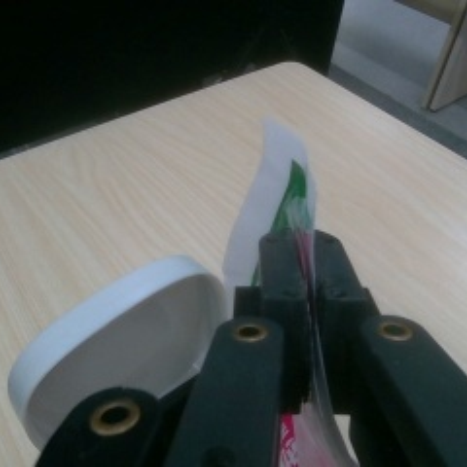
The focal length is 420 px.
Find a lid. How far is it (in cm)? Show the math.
Location: (129, 341)
Edge pixels: (17, 412), (220, 290)
Size in the image = √((220 - 17)² + (412 - 290)²) = 237 px
Real size ≈ 6.9 cm
Distance from the camera = focal length · real size / size in the image = 420 · 6.9 / 237 = 12.2 cm
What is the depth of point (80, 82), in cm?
67.2
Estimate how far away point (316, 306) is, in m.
0.083
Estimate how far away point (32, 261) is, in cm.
34.7
